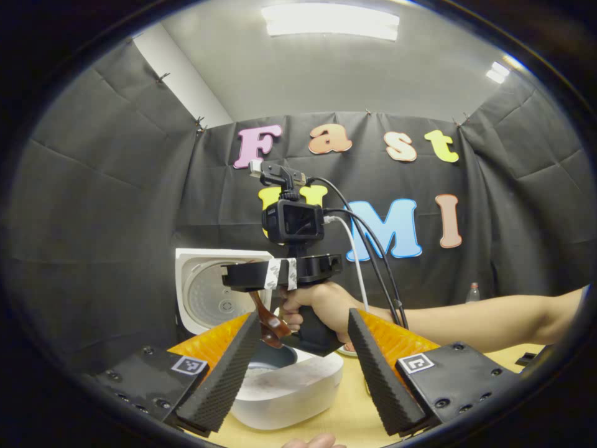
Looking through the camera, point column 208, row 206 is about 1024mm away.
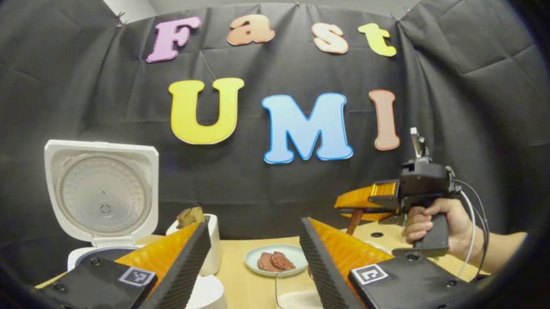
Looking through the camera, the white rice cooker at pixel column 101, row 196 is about 294mm away.
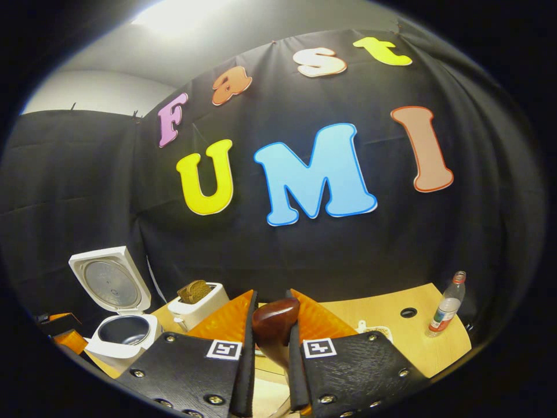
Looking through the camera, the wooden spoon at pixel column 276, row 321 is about 84mm away.
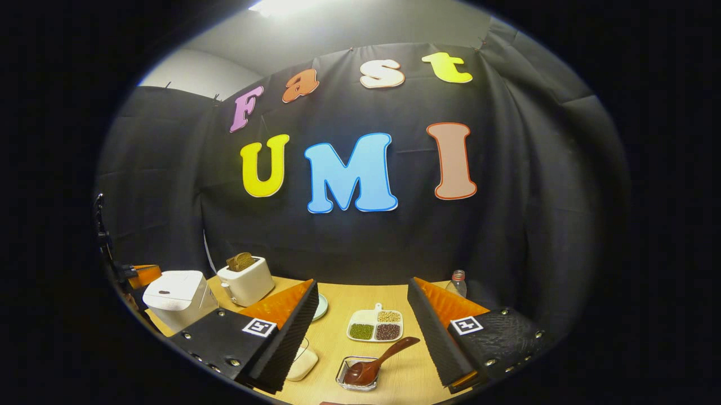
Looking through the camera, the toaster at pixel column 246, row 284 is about 495mm away.
